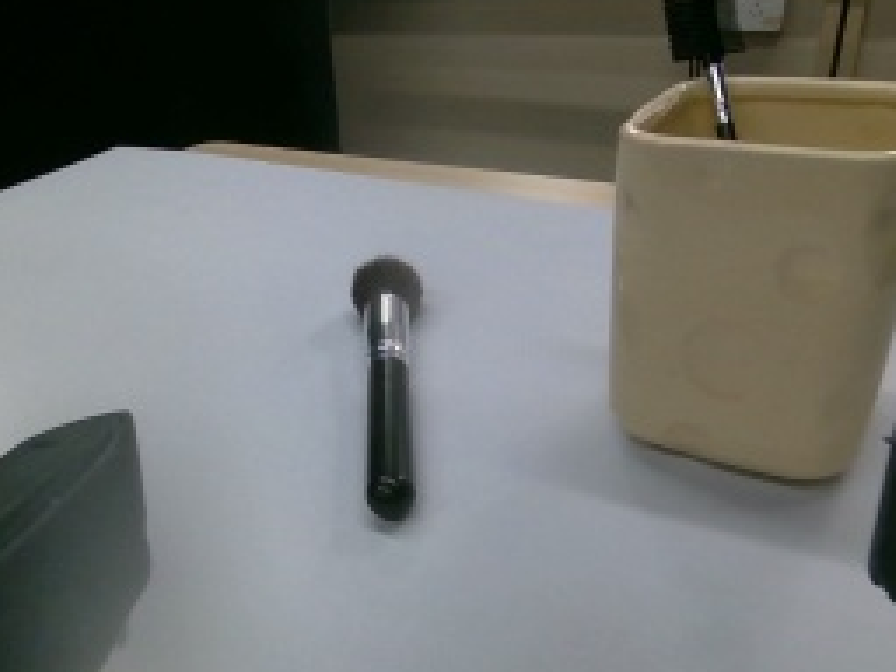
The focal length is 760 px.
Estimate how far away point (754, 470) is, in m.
0.24
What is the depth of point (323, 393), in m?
0.32
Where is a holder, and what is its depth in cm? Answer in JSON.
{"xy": [771, 267], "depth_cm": 20.5}
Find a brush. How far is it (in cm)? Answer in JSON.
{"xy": [386, 383], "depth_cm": 29.0}
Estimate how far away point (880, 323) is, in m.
0.21
